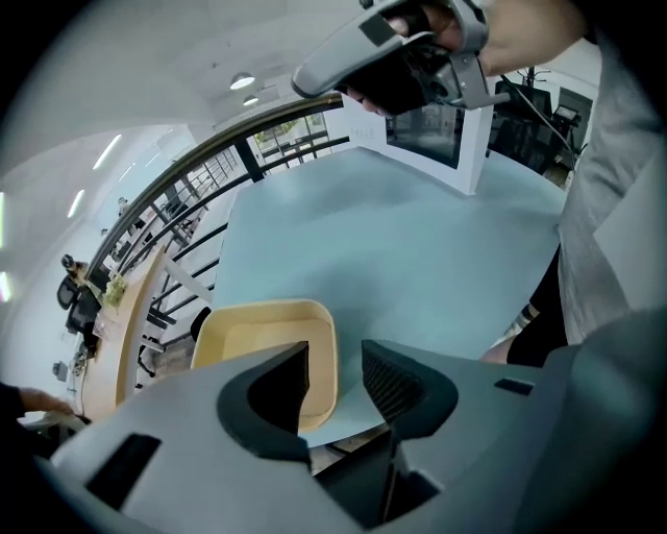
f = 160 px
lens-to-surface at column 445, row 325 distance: 14.8 cm
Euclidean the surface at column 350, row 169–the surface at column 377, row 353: 48.9 cm
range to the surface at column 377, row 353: 7.5 cm
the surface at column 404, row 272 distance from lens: 19.8 cm
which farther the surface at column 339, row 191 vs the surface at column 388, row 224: the surface at column 339, row 191
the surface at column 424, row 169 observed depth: 32.8 cm
